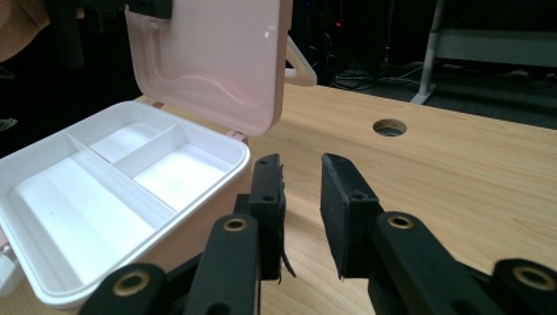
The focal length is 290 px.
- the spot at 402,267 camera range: 5.6 centimetres.
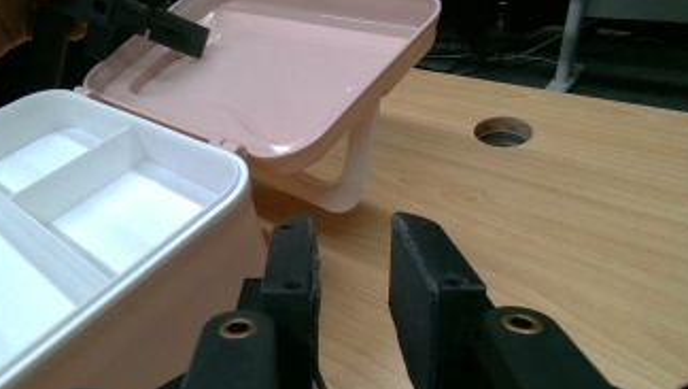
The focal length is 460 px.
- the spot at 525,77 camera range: 181.0 centimetres.
